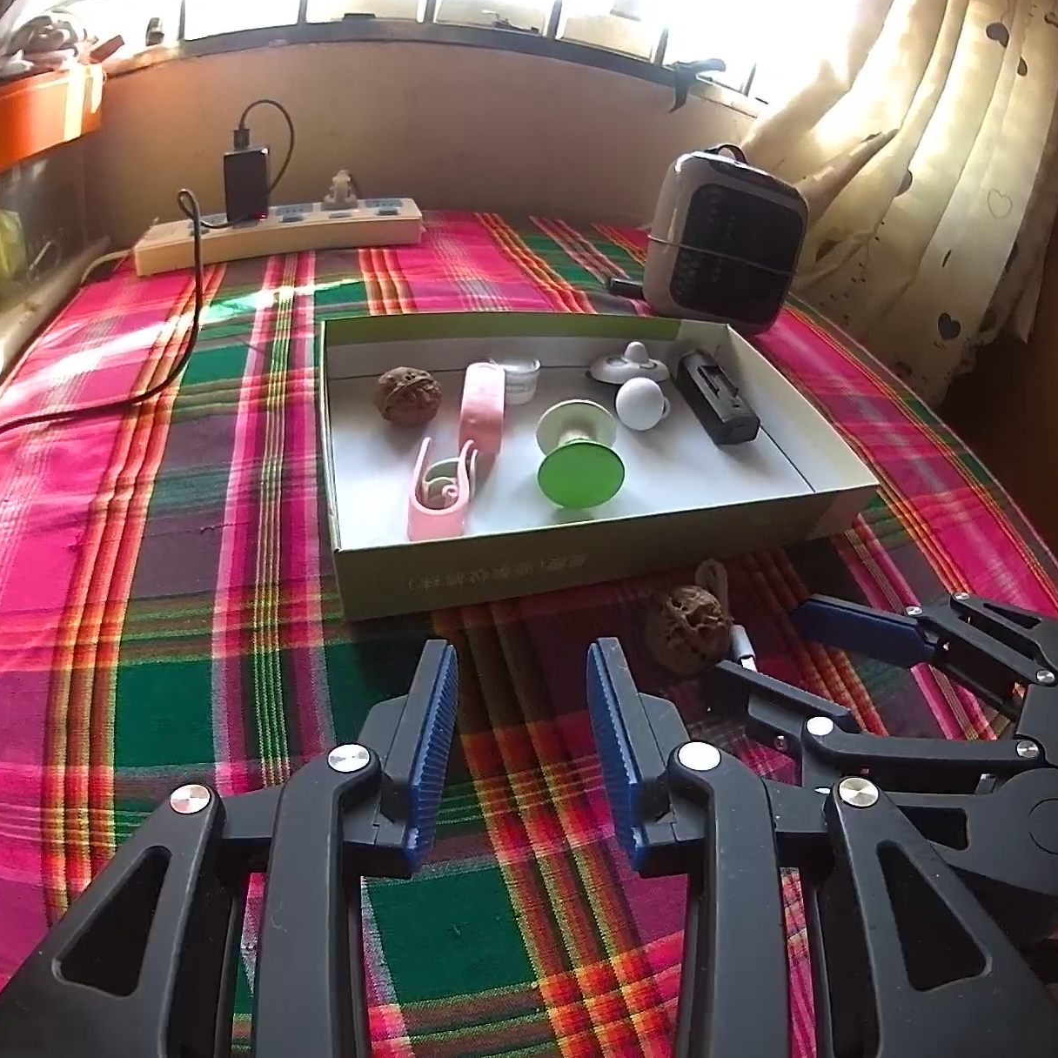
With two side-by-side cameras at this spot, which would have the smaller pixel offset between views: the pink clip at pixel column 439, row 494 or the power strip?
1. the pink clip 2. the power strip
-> 2
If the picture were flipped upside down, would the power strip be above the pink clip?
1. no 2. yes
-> 1
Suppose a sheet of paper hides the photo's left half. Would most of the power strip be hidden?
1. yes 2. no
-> 1
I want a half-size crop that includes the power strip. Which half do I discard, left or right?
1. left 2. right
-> 2
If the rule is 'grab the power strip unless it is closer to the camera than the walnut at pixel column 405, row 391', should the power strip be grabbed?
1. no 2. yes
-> 2
